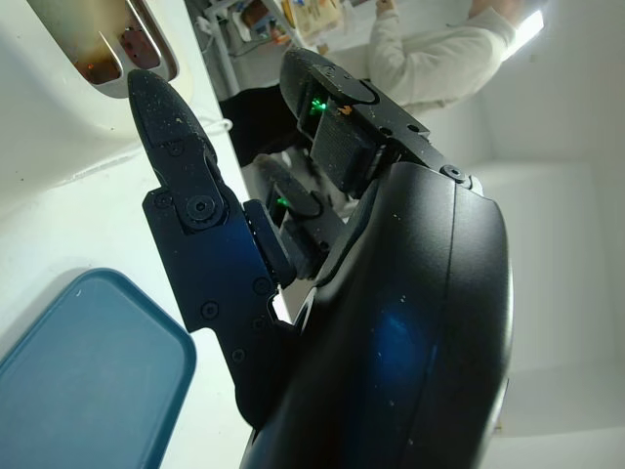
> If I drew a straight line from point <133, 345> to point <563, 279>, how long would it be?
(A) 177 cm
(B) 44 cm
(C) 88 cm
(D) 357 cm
D
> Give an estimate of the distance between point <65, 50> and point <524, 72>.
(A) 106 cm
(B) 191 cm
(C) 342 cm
C
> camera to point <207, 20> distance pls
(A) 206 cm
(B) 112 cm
A
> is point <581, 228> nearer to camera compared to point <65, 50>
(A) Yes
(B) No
B
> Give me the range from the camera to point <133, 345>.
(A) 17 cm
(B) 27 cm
B
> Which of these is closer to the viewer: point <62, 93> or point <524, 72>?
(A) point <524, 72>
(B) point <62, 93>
B
